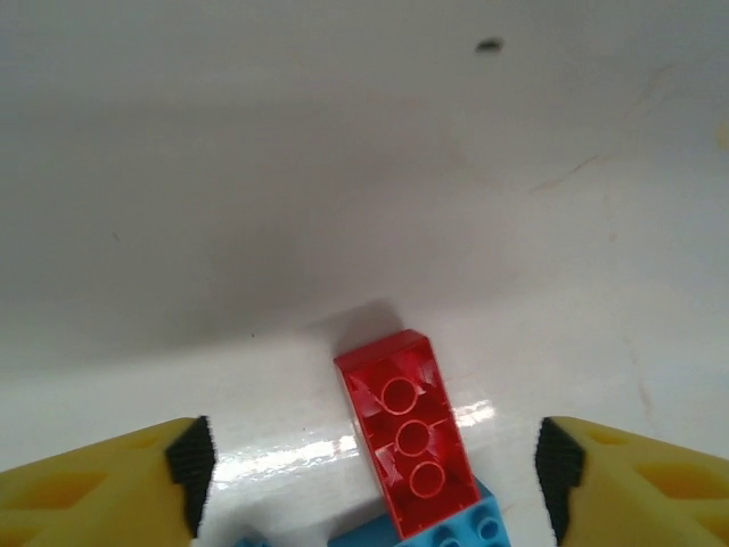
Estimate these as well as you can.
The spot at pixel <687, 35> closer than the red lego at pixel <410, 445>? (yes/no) No
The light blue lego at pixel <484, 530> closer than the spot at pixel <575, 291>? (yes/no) Yes
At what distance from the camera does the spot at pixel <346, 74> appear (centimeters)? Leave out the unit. 16.4
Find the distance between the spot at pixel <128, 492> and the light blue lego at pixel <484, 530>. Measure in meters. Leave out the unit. 0.141
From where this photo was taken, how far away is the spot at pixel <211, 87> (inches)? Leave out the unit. 6.0
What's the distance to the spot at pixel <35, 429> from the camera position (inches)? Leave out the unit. 5.6
